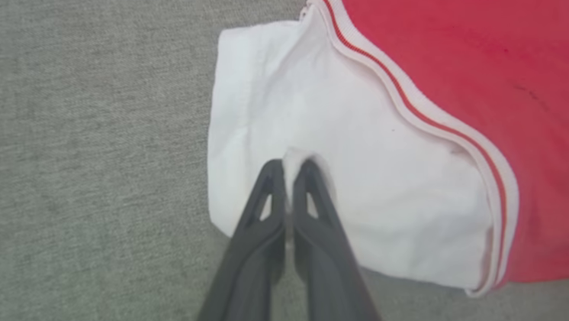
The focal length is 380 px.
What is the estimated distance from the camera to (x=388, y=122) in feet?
0.536

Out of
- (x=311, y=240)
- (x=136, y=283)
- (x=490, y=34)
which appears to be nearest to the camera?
(x=311, y=240)

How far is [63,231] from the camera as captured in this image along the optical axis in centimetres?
13.5

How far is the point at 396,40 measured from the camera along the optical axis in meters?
0.181

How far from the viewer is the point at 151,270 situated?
5.32 inches

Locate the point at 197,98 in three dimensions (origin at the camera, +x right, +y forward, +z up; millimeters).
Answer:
(-37, 157, 26)

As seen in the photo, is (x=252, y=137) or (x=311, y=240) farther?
(x=252, y=137)

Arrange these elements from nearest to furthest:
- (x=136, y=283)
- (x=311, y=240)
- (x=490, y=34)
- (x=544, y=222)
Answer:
(x=311, y=240), (x=136, y=283), (x=544, y=222), (x=490, y=34)

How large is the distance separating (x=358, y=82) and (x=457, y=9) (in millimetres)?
84

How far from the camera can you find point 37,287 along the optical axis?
5.05 inches

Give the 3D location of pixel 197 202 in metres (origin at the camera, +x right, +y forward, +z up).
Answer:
(-0.033, 0.144, -0.016)

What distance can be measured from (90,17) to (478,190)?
7.20 inches

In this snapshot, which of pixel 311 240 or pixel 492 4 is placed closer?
pixel 311 240

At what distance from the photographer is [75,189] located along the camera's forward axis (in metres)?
0.140

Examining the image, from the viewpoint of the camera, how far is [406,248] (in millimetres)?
145

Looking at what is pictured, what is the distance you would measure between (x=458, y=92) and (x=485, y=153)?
0.122 feet

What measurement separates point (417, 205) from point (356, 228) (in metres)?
0.026

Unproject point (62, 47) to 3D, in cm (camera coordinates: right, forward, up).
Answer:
(-9.4, 15.8, 4.8)

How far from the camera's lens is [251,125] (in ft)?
0.505

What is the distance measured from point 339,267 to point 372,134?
101 millimetres

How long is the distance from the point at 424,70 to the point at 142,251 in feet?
0.478

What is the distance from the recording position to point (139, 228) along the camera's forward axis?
0.139 metres

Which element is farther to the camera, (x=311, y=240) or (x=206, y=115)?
(x=206, y=115)
